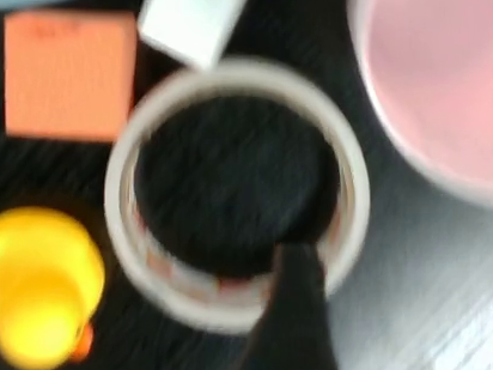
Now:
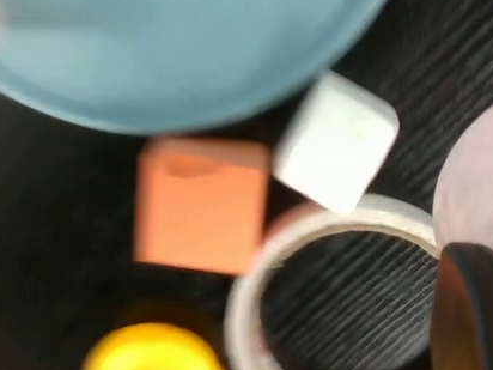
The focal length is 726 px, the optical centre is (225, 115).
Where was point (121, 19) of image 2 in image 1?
out of view
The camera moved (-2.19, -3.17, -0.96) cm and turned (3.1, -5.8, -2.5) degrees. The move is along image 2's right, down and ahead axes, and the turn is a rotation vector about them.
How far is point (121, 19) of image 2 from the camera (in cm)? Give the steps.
In image 1: out of view, so can't triangulate
Depth by eye ≈ 28.3 cm
